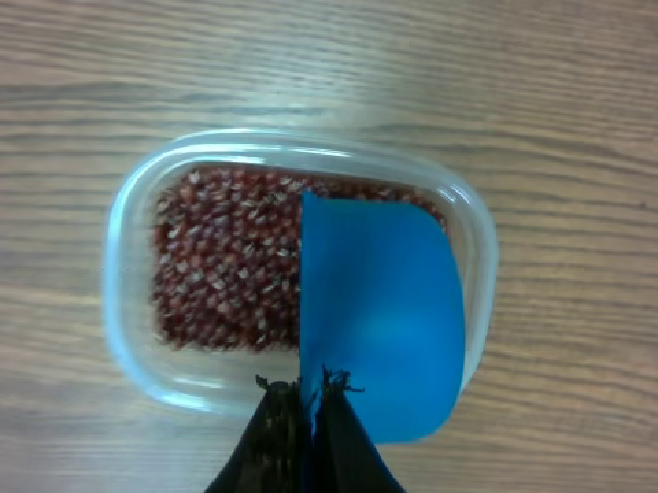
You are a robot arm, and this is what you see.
distance from pixel (184, 341) to pixel (425, 93)? Use mm.
About 178 mm
How far is pixel (77, 173) from where the picture was taken? Use mm.
About 235 mm
How much distance separates the camera from pixel (78, 358)? Use mm.
About 253 mm
For this image, determine the depth of pixel (425, 93). Use mm.
About 241 mm
